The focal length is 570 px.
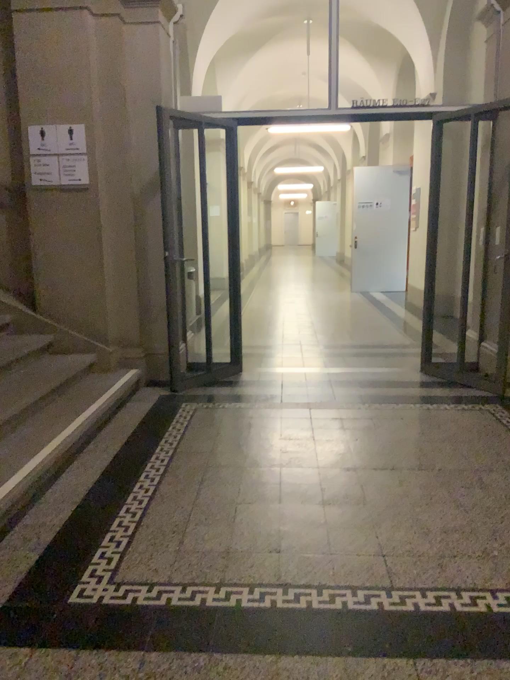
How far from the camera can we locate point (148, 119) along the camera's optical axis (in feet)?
14.9

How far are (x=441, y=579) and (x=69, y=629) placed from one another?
1.28 m

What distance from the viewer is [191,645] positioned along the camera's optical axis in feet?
5.69

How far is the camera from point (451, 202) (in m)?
4.44

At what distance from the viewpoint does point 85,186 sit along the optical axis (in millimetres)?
4227

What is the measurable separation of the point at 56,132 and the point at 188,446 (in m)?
2.54

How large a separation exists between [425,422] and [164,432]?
1.67m

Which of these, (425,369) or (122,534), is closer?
(122,534)

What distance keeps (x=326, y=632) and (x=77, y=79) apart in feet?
12.8

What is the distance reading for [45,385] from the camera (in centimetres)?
360

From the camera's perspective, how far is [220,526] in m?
2.43

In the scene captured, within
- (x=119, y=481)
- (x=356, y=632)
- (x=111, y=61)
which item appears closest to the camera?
(x=356, y=632)

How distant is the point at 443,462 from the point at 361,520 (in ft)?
2.68

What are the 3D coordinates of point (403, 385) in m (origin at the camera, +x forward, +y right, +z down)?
(4.49, 1.19, 0.42)

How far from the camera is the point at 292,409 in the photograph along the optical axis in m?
3.97

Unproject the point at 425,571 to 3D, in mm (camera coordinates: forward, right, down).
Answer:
(2084, 630, 878)

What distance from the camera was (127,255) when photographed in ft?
15.0

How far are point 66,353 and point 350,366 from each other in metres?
2.38

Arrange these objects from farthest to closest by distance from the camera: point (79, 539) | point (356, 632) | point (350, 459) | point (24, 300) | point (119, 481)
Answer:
point (24, 300) → point (350, 459) → point (119, 481) → point (79, 539) → point (356, 632)

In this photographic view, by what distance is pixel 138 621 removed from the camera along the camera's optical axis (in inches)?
72.4

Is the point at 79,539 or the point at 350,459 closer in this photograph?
the point at 79,539

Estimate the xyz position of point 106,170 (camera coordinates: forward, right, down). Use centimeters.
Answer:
(431, -112, -124)

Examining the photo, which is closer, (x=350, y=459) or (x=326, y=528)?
(x=326, y=528)
